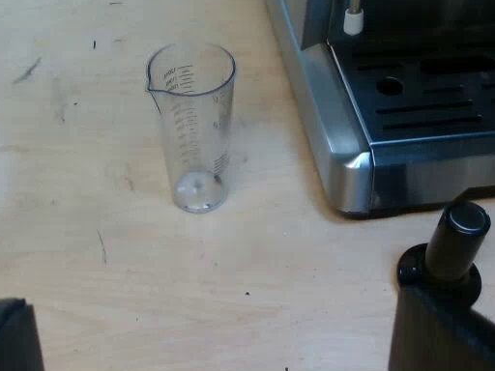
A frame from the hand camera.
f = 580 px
Q: Does the espresso machine at (388, 41) need to move down or up in the image so that it reaches the black knob?
A: down
Q: In this wrist photo, which way must the espresso machine at (388, 41) be shifted sideways to sit at the horizontal centre?
A: left
